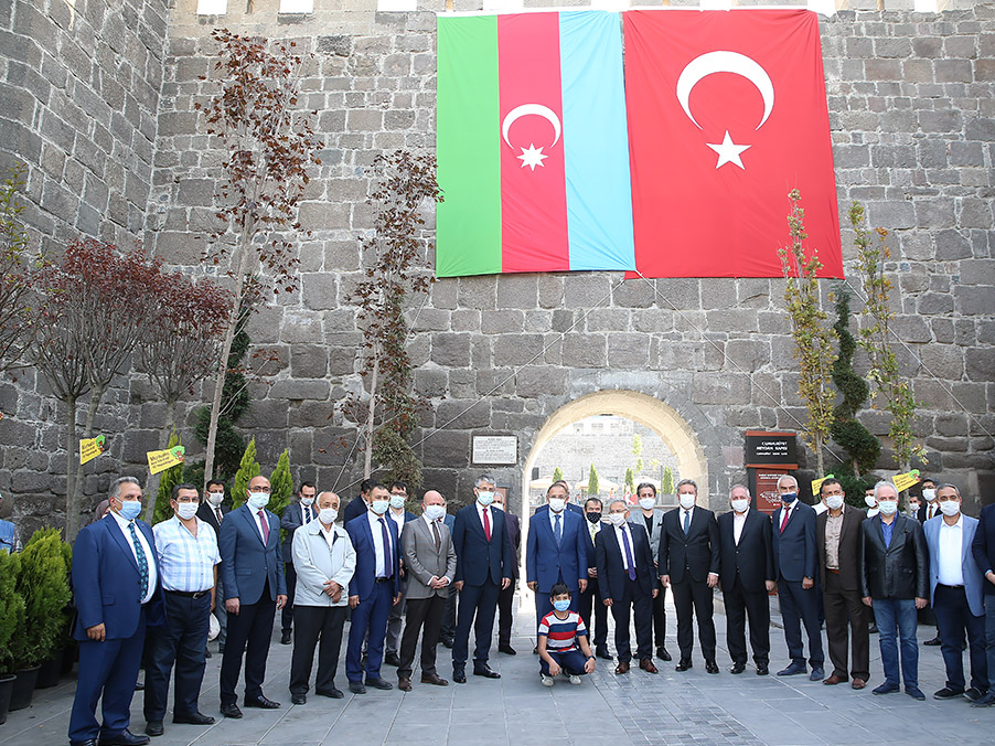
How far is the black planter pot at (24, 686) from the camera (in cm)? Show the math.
Edges: (28, 667), (20, 709)
Physical span ~ 27.4 cm
Apparent span = sqrt((28 - 20)**2 + (709 - 667)**2) = 43 px
Focal length ~ 780 px
Depth = focal length * physical span / apparent span = 780 * 27.4 / 43 = 497.0 cm
